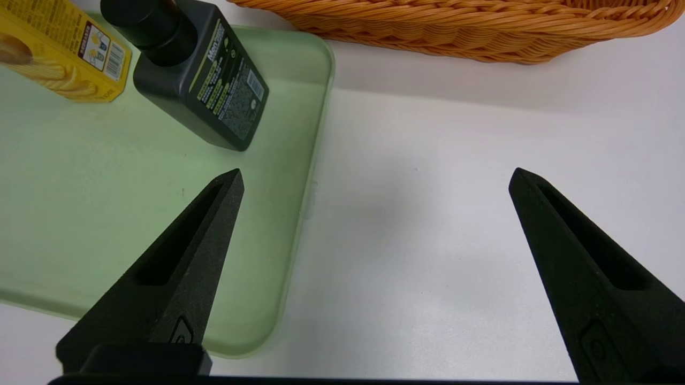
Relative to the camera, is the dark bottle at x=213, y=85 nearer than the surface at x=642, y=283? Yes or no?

No

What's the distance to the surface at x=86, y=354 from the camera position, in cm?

5.8

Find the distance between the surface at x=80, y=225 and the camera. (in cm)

29.4

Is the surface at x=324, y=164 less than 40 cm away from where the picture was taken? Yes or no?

Yes

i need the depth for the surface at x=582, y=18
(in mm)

199

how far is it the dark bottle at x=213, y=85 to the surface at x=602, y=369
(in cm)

22.9

